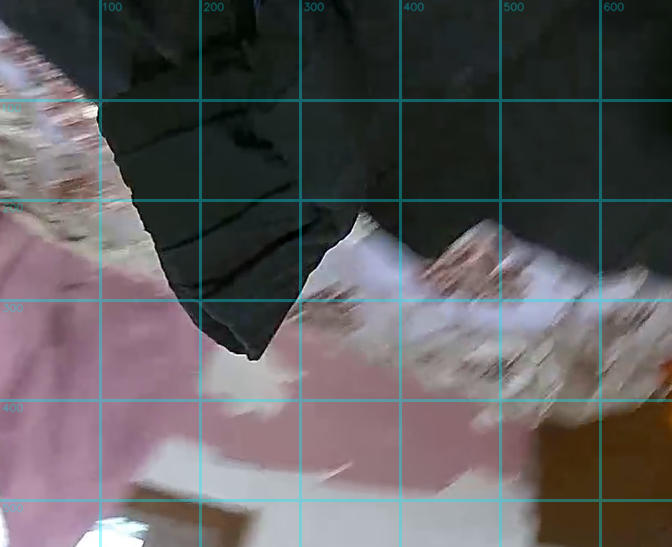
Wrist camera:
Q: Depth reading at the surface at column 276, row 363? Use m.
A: 1.24 meters
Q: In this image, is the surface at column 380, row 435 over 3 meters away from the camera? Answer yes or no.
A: No
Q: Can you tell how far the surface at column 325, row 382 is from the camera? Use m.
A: 1.29 meters
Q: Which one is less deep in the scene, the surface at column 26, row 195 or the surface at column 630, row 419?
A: The surface at column 26, row 195
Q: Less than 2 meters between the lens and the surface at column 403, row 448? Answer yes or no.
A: Yes
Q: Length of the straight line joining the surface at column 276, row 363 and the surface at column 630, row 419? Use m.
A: 0.96 meters
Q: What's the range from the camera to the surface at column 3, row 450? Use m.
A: 0.87 meters
